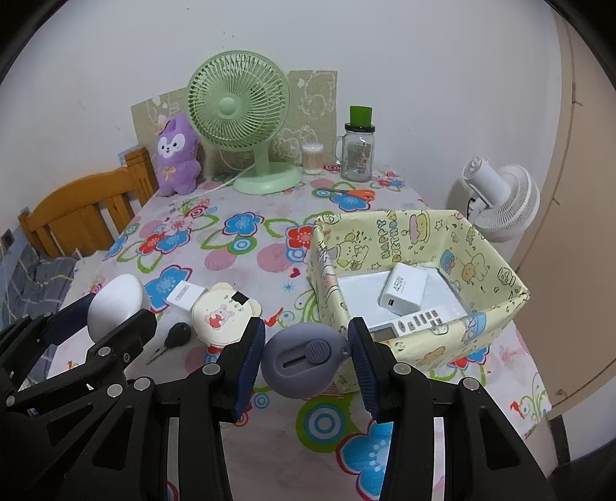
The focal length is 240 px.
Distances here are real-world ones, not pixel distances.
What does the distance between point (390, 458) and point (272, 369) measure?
7.1 cm

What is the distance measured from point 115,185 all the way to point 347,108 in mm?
750

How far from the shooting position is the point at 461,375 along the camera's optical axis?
19.8 centimetres

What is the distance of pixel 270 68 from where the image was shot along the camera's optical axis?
305mm

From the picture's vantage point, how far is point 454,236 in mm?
265

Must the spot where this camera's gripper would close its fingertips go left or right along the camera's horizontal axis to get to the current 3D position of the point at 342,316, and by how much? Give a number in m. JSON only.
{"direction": "right", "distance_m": 0.023}

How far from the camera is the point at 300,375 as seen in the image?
4.01 inches

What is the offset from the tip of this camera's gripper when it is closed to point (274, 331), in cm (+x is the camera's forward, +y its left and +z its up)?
(12.8, 3.6, -3.9)

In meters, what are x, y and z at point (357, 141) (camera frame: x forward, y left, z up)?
(0.484, -0.118, 0.282)

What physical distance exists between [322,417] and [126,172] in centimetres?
78.4

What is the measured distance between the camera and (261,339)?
0.110 metres

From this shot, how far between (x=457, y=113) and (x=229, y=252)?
2.569 ft

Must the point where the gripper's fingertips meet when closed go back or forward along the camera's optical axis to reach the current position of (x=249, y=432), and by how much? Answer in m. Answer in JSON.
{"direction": "forward", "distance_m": 0.044}

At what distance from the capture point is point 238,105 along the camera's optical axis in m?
0.342

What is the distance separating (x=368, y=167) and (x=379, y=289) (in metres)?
0.355

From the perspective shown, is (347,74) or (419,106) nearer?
(347,74)

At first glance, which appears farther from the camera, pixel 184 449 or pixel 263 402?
pixel 263 402

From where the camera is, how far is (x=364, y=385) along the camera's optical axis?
0.082m

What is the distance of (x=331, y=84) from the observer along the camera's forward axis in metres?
0.495

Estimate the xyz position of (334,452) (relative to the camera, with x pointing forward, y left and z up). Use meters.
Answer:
(0.158, -0.025, -0.165)

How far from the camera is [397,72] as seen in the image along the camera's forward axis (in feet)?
1.514

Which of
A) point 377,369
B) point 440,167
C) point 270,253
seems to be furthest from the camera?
point 440,167

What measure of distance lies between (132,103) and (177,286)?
62.2 centimetres

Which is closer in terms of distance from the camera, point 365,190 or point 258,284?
point 258,284

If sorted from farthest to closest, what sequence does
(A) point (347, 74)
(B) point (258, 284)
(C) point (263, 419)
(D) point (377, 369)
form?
(A) point (347, 74)
(B) point (258, 284)
(C) point (263, 419)
(D) point (377, 369)

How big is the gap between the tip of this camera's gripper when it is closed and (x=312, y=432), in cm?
12.3

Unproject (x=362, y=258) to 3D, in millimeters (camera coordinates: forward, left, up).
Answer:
(278, -68, 7)
